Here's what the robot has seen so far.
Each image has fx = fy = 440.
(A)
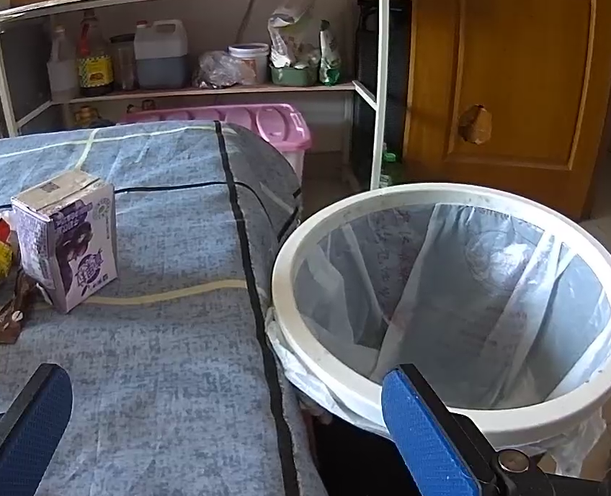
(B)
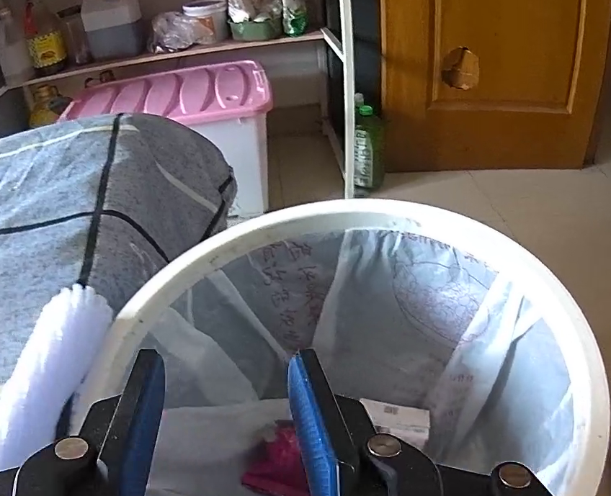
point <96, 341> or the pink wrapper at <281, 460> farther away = the pink wrapper at <281, 460>
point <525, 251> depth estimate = 21.7cm
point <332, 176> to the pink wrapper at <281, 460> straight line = 106.2cm
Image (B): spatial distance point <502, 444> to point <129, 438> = 23.4cm
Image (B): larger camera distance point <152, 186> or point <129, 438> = point <152, 186>
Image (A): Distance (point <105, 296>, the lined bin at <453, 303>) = 28.7cm
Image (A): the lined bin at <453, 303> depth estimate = 38.2cm
